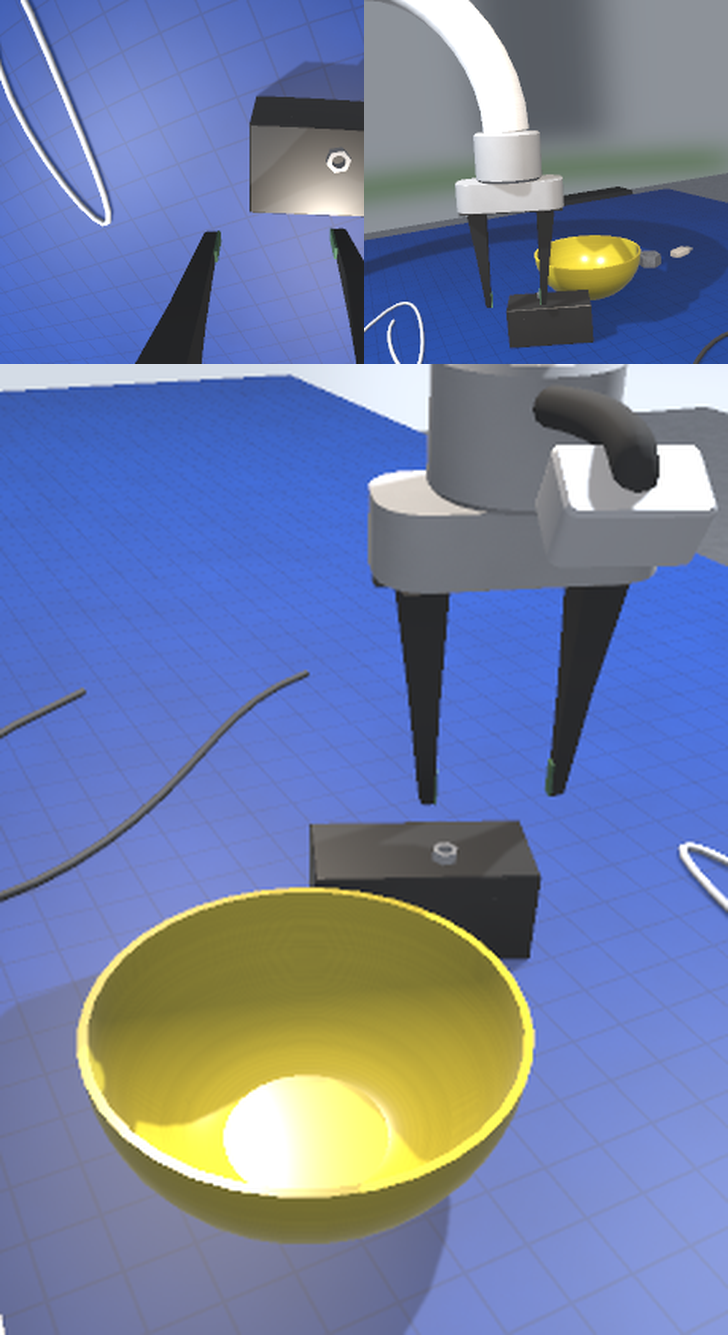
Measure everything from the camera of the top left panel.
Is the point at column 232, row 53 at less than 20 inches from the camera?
yes
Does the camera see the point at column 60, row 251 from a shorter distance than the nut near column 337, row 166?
no
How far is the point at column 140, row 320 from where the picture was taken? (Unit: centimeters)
31 centimeters
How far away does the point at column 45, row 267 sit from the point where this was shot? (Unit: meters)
0.31 meters
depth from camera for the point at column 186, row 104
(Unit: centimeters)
22 centimeters
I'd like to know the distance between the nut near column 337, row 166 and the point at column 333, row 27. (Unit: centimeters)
7 centimeters
